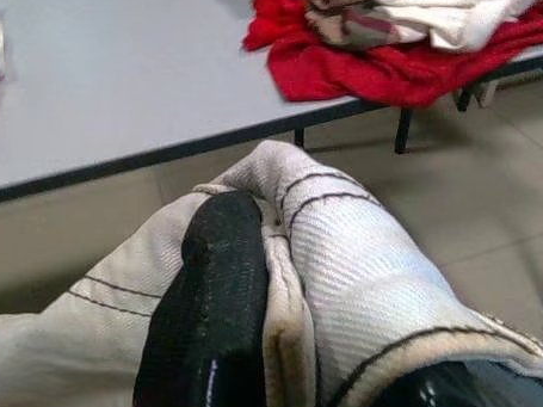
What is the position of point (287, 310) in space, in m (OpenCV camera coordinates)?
(0.002, 0.013, 0.062)

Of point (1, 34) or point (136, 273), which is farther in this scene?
point (1, 34)

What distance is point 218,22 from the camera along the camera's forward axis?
0.538m

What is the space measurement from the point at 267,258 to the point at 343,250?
0.011 metres

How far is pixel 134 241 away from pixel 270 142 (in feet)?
0.132

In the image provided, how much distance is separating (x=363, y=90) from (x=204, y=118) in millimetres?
137

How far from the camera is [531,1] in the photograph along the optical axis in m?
0.487

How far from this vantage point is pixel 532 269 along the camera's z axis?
3.836 feet

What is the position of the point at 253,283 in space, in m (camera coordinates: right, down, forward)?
(-0.002, 0.010, 0.064)

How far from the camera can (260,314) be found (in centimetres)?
6.1

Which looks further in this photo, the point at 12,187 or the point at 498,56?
the point at 498,56

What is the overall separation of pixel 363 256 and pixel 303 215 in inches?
0.55

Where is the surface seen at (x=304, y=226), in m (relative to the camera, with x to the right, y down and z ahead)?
(0.005, 0.003, 0.074)

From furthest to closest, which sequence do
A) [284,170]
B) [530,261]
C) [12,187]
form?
[530,261] → [12,187] → [284,170]

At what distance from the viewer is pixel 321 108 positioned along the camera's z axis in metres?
0.411

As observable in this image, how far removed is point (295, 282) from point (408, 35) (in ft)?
1.421

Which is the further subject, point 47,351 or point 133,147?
point 133,147

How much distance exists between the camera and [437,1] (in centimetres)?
46.6

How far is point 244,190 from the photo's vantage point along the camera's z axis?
96 mm

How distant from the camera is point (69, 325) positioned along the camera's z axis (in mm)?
111

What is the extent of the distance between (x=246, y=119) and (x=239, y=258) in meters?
0.337

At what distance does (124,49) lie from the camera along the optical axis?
0.495 m

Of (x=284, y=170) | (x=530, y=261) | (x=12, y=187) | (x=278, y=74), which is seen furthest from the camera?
(x=530, y=261)
